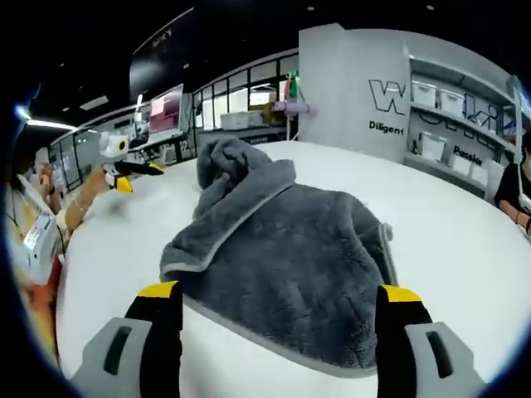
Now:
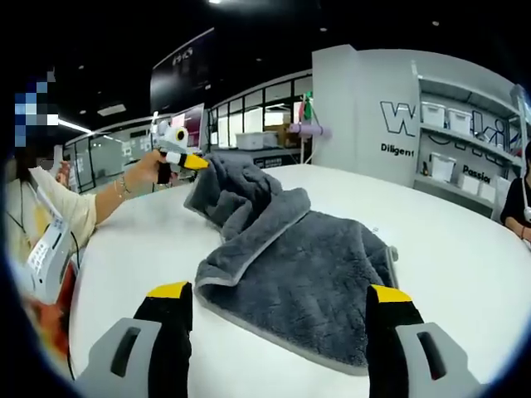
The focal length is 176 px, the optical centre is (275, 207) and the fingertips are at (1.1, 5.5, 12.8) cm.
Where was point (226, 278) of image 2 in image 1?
[193, 262]
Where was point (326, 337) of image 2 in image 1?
[309, 332]
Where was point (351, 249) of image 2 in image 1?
[338, 226]
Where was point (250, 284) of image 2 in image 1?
[221, 269]
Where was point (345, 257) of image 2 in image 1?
[332, 235]
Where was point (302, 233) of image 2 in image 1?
[282, 208]
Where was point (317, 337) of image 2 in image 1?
[298, 332]
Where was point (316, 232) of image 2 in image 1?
[299, 206]
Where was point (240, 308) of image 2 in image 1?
[209, 298]
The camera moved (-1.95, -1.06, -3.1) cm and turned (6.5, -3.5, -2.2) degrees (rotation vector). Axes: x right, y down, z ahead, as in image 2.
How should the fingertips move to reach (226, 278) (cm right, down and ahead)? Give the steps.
Match in image 1: (193, 262)
Lens distortion: too large to triangulate
Estimated depth ≈ 18.6 cm
Right of the camera ≈ -5.6 cm
Down from the camera ≈ 8.2 cm
Offset = (right, down, depth) - fingertips = (-5.6, 8.2, 18.6) - (1.1, 5.5, 12.8) = (-6.7, 2.7, 5.8) cm
Between the fingers? no
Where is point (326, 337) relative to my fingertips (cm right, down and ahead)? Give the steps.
Match in image 1: (309, 332)
Lens distortion: too large to triangulate
Estimated depth ≈ 13.4 cm
Right of the camera ≈ 5.1 cm
Down from the camera ≈ 12.9 cm
Offset = (right, down, depth) - fingertips = (5.1, 12.9, 13.4) - (1.1, 5.5, 12.8) = (4.0, 7.4, 0.6) cm
Between the fingers? no
